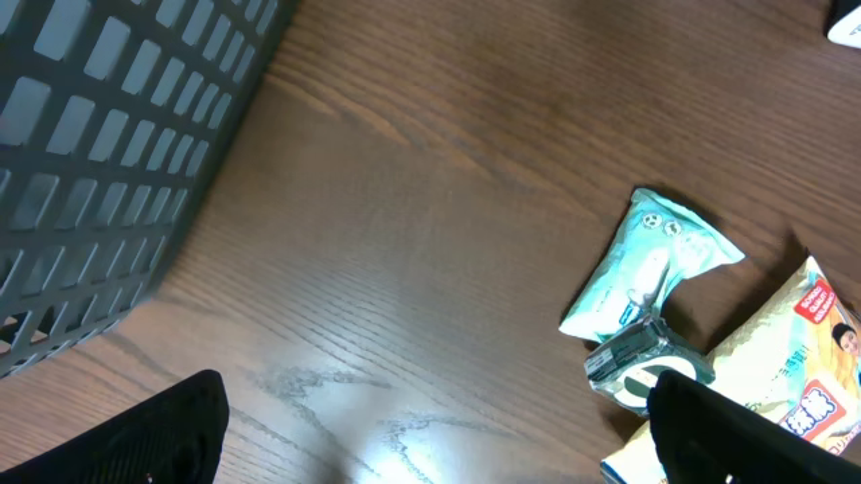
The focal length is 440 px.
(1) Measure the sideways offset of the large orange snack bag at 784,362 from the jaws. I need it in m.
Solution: right 0.236 metres
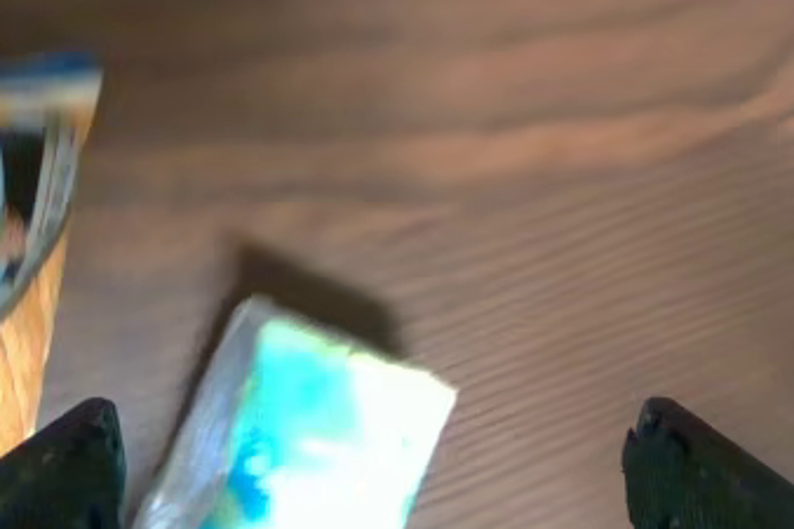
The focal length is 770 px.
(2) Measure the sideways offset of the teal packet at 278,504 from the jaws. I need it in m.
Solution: left 0.017 metres
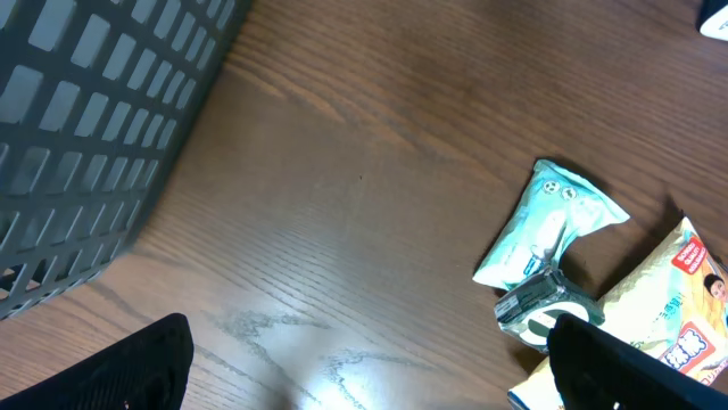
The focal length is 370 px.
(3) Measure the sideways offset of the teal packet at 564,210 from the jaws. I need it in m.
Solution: right 0.168 metres
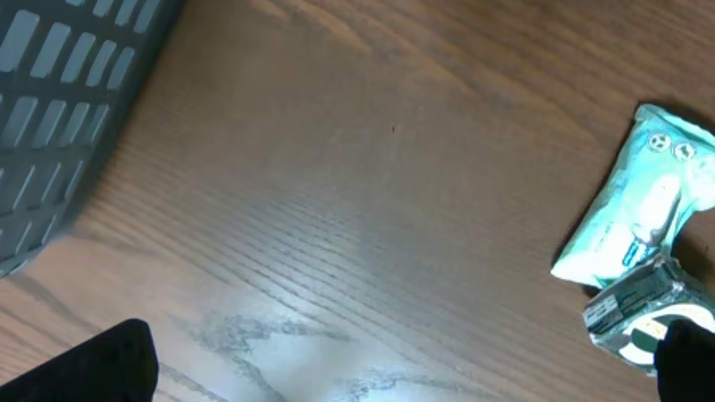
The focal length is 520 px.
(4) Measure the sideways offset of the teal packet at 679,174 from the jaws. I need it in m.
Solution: right 0.168 metres
